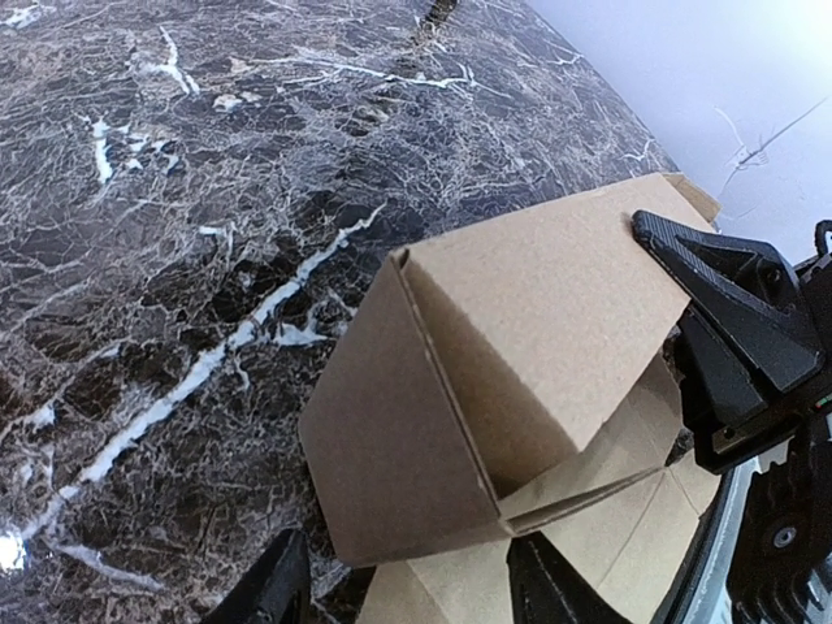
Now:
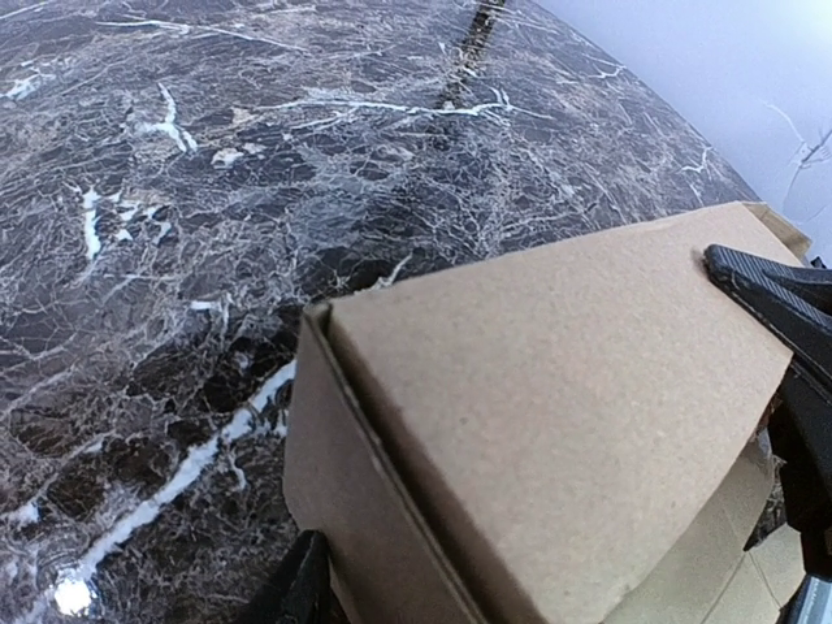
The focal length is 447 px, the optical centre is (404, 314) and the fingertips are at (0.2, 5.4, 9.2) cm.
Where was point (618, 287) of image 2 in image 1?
[572, 243]
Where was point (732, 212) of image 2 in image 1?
[653, 181]
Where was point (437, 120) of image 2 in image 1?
[410, 88]
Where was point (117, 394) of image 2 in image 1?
[133, 304]
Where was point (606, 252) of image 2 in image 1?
[563, 216]
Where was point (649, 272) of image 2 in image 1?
[592, 232]
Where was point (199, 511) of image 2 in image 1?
[209, 408]
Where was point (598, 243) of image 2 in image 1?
[556, 209]
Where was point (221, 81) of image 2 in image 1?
[219, 31]
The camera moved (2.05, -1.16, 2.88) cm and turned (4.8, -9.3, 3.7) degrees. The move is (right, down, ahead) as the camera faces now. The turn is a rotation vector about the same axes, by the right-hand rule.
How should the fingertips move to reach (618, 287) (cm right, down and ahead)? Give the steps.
Same point in image 1: (572, 243)
Lens distortion: too large to triangulate
Estimated depth ≈ 7.2 cm
Right of the camera ≈ 3.8 cm
Down from the camera ≈ -0.5 cm
From the fingertips = (right, down, depth) - fingertips = (3.8, -0.5, 7.2) - (0.2, 5.4, 9.2) = (3.6, -5.9, -2.0) cm
Is that point where the fingertips would close? no
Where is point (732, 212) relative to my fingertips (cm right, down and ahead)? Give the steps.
Same point in image 1: (653, 181)
Lens distortion: too large to triangulate
Estimated depth ≈ 12.4 cm
Right of the camera ≈ 11.4 cm
Down from the camera ≈ -3.6 cm
From the fingertips = (right, down, depth) - fingertips = (11.4, -3.6, 12.4) - (0.2, 5.4, 9.2) = (11.2, -9.0, 3.2) cm
Is that point where the fingertips would close? no
